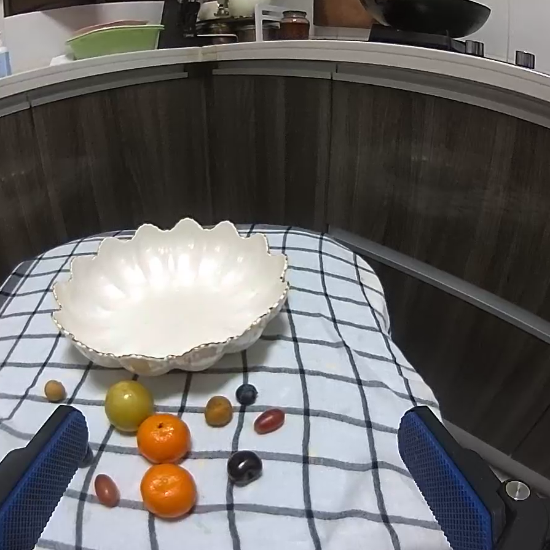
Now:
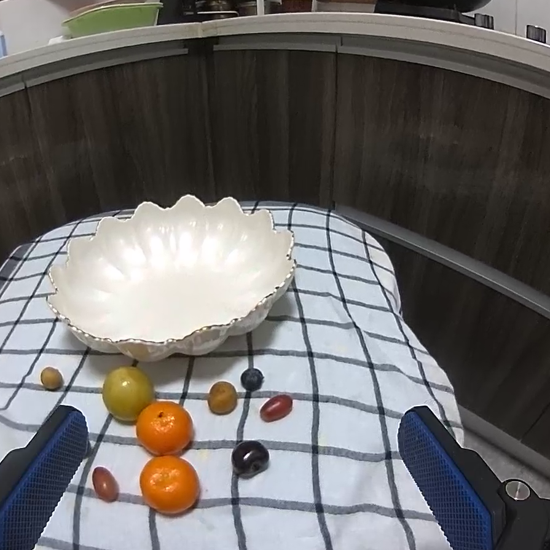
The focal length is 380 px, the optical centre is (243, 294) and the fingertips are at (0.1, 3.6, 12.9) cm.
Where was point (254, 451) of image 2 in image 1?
[249, 460]
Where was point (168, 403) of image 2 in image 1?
[167, 415]
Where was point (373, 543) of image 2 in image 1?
[362, 546]
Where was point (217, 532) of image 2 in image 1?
[213, 536]
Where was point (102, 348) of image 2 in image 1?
[104, 362]
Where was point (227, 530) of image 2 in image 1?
[222, 533]
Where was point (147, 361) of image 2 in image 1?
[147, 375]
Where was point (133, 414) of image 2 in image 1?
[133, 425]
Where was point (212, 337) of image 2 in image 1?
[210, 353]
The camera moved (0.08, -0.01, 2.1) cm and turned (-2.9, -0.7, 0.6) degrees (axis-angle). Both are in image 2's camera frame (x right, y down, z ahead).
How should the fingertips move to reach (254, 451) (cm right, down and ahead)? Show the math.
Same point in image 1: (249, 460)
Lens distortion: too large to triangulate
Estimated depth ≈ 26.9 cm
Right of the camera ≈ 0.9 cm
Down from the camera ≈ 11.9 cm
From the fingertips = (right, down, depth) − fingertips = (0.9, 11.9, 26.9) − (0.1, 3.6, 12.9) = (0.8, 8.3, 14.0) cm
Would the fingertips close on that exact spot? no
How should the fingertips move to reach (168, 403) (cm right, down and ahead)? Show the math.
Same point in image 1: (167, 415)
Lens distortion: small
Corrected for the turn = (167, 415) rotated by (2.9, 0.7, -0.6) degrees = (174, 395)
Disparity in y = 395 − 403 = -8 px, too small to triangulate
Estimated depth ≈ 29.8 cm
Right of the camera ≈ -6.1 cm
Down from the camera ≈ 9.0 cm
From the fingertips = (right, down, depth) − fingertips = (-6.1, 9.0, 29.8) − (0.1, 3.6, 12.9) = (-6.2, 5.4, 16.9) cm
Would the fingertips close on that exact spot? no
